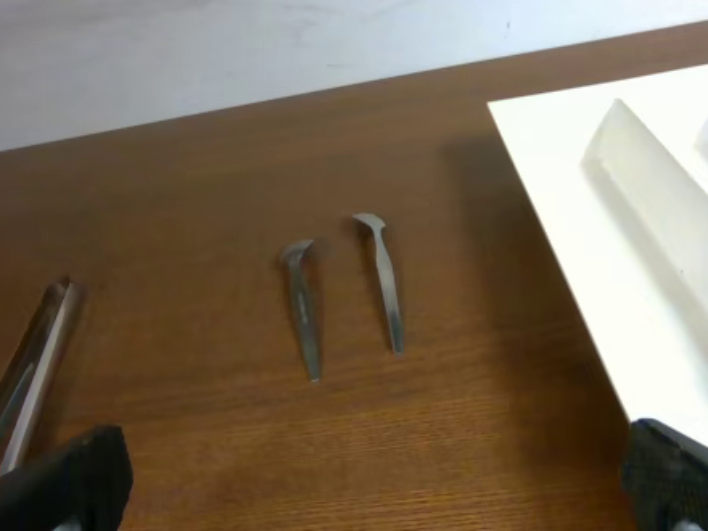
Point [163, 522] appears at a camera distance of 25.0 cm.
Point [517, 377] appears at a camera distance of 26.7 cm.
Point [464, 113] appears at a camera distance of 48.9 cm.
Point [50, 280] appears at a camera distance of 41.7 cm.
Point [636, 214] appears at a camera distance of 34.0 cm.
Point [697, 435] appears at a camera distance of 22.7 cm.
